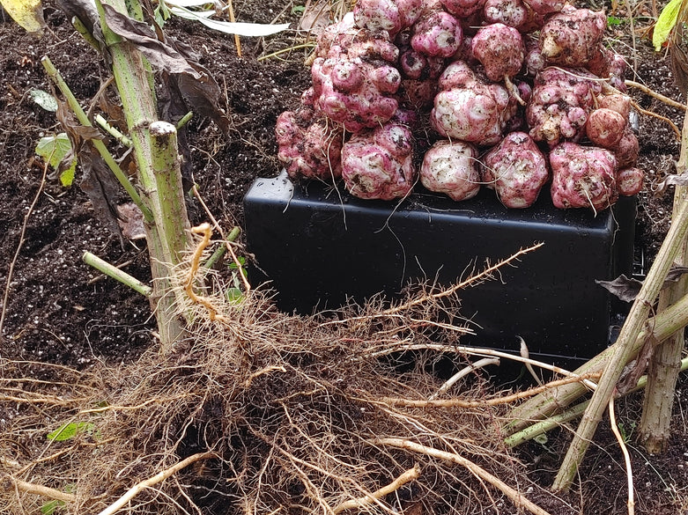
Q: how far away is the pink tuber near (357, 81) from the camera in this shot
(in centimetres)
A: Approx. 98.0 centimetres
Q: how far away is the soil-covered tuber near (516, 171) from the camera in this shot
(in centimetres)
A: Approx. 98.7 centimetres
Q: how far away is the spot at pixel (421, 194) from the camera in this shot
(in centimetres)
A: Approx. 101.9 centimetres
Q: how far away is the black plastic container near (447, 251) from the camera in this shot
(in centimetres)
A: Approx. 101.0 centimetres
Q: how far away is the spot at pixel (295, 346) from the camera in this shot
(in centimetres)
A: Approx. 91.0 centimetres
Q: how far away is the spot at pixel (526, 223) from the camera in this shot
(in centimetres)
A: Approx. 98.6 centimetres
